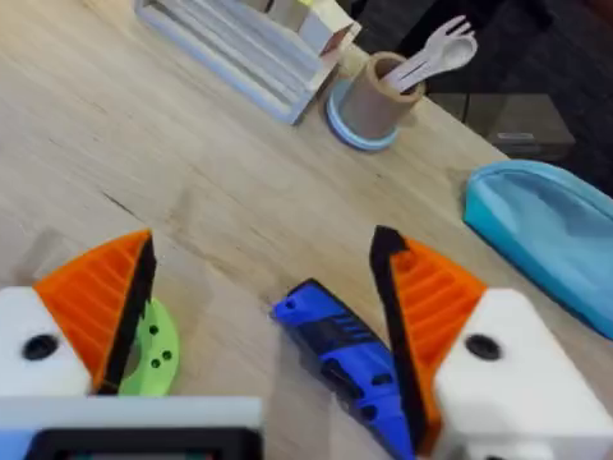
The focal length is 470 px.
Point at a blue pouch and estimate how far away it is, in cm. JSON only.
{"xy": [566, 243], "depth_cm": 43.2}
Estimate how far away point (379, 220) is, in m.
0.43
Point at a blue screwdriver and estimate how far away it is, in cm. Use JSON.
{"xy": [341, 352], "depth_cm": 31.7}
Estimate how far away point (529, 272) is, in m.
0.46
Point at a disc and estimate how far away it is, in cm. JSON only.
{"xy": [148, 352], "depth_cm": 30.4}
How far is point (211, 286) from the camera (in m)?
0.36
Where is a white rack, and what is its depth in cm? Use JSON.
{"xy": [235, 51], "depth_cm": 43.1}
